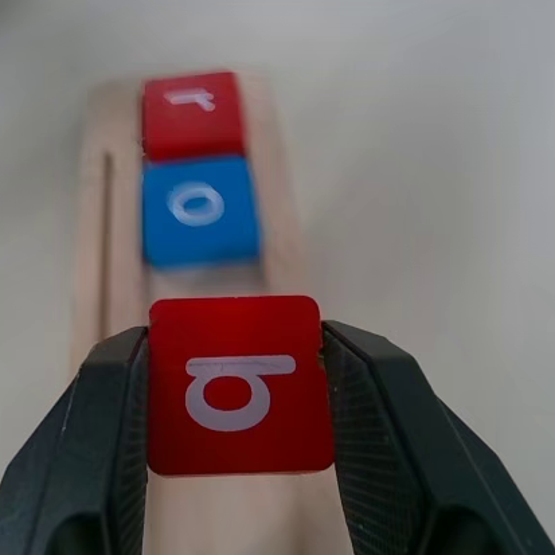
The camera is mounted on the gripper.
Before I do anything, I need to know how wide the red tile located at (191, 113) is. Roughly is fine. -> around 3 cm
